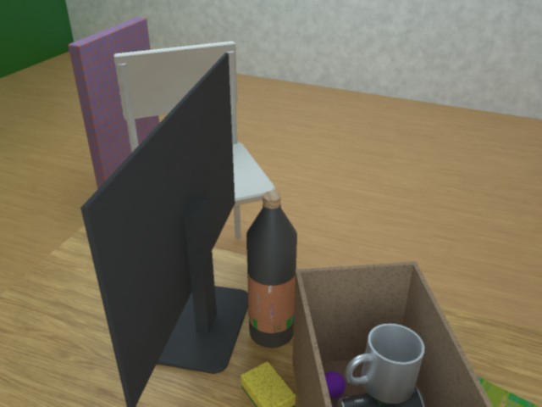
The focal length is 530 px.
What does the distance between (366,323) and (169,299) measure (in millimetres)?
341

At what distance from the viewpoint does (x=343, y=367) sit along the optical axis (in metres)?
0.96

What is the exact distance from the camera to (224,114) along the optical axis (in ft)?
3.46

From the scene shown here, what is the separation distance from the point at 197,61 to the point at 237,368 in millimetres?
1221

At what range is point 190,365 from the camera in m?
0.95

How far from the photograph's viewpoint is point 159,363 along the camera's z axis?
961 mm

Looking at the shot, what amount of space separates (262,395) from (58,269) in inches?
23.16

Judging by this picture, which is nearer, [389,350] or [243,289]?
[389,350]

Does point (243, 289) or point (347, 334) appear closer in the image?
point (347, 334)

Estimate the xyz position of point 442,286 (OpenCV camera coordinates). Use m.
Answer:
(0.668, 0.321, 2.061)

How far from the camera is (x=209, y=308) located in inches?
39.39

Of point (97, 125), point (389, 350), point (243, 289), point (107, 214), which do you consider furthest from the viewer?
point (97, 125)

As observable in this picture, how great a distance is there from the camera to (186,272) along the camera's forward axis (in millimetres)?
926

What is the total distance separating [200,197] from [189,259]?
0.11m

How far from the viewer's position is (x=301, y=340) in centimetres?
82.1

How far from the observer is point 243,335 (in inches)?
40.40

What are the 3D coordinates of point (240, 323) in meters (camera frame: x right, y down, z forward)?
(-0.061, 0.235, 1.039)
